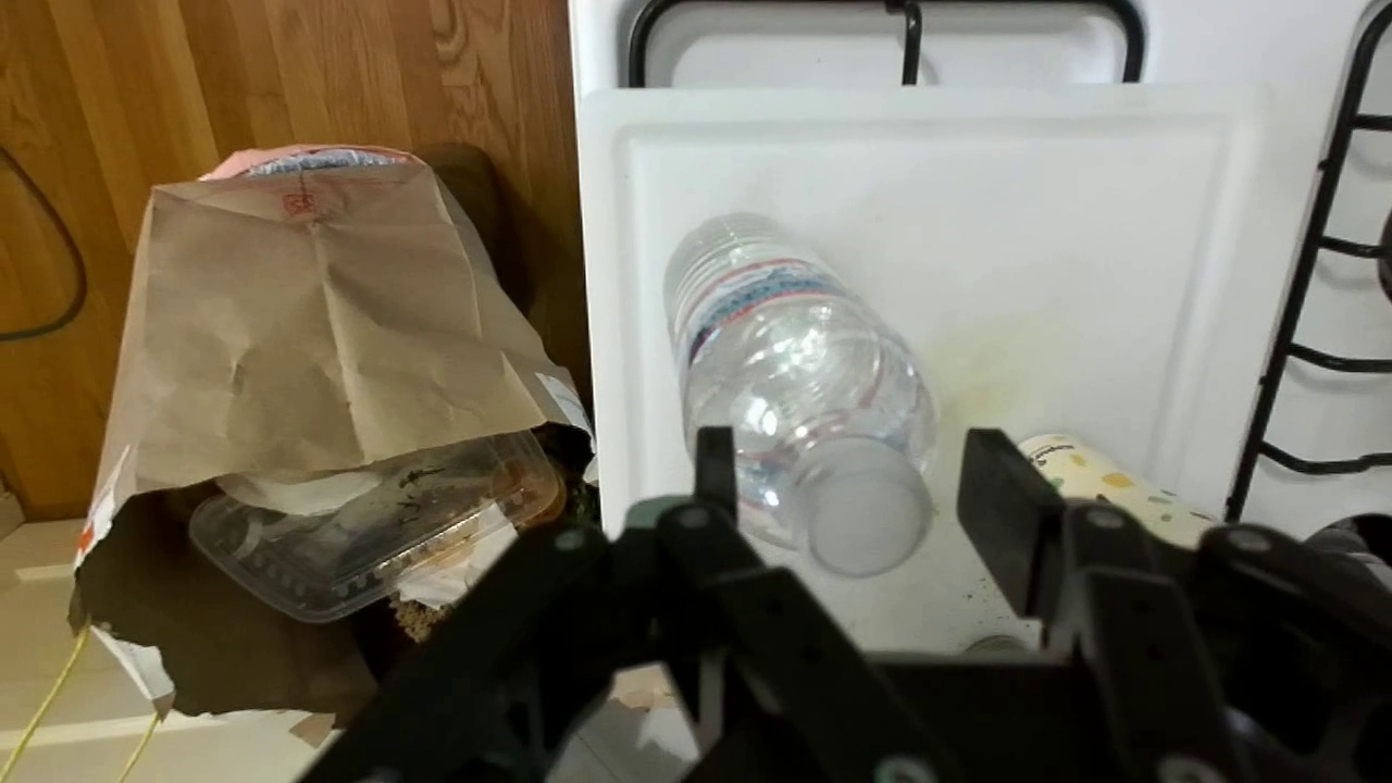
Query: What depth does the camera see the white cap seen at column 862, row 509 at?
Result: roughly 154 mm
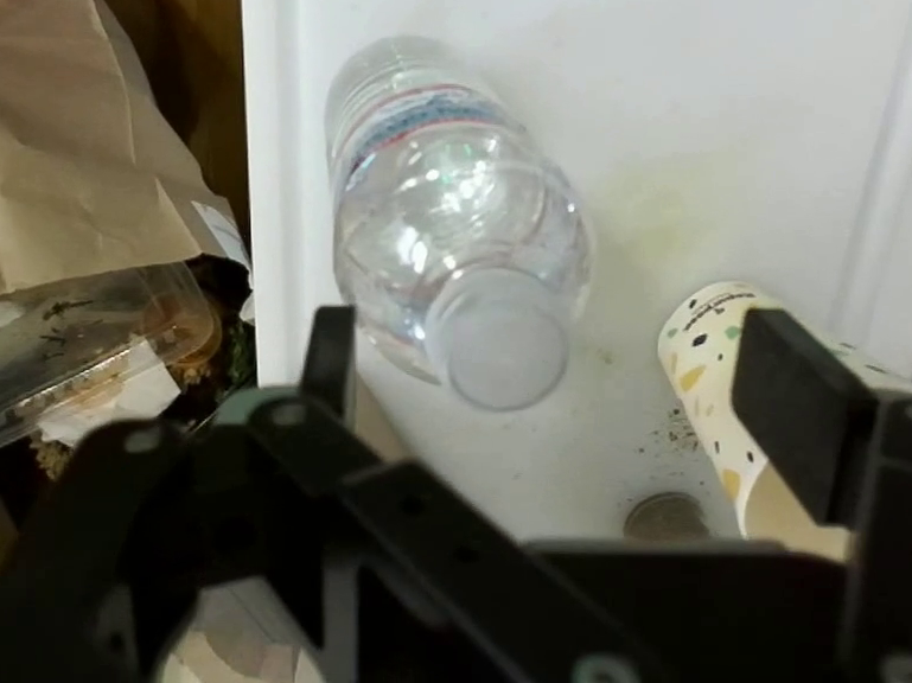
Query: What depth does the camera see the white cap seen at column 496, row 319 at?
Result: roughly 165 mm
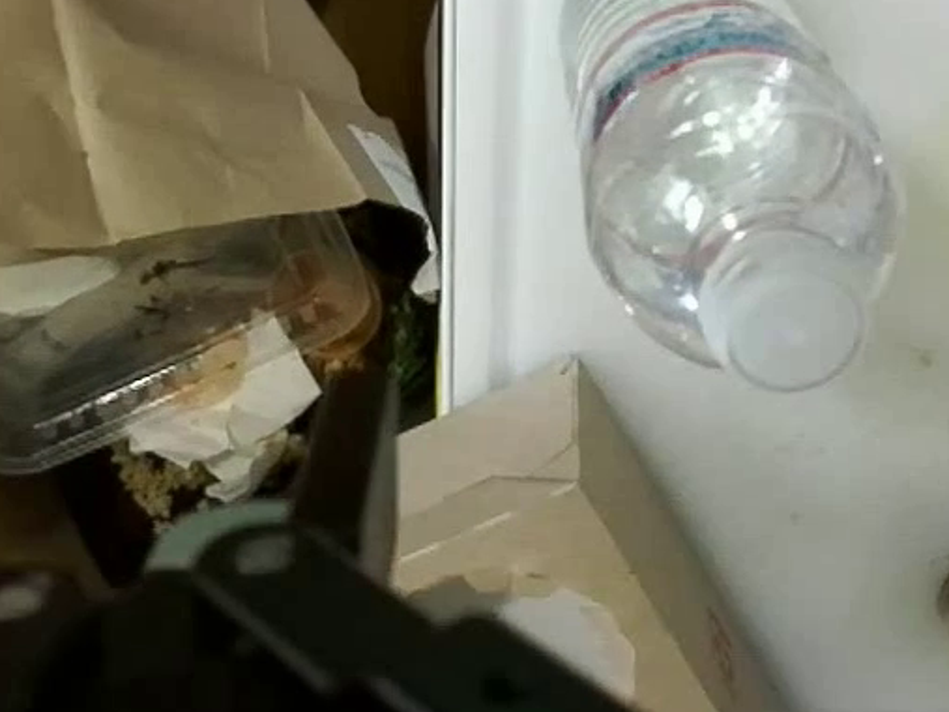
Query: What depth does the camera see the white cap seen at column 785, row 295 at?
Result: roughly 233 mm
